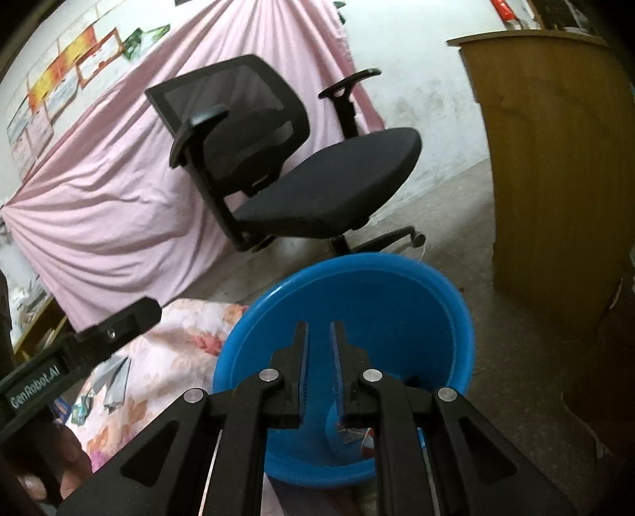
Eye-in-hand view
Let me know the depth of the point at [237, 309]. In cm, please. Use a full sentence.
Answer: From the viewpoint of this photo, the point at [237, 309] is 37.9 cm away.
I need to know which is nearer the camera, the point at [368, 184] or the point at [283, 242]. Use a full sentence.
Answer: In the depth comparison of the point at [368, 184] and the point at [283, 242], the closer one is the point at [368, 184].
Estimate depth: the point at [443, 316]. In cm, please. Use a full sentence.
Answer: Seen from the camera, the point at [443, 316] lies at a depth of 21.2 cm.
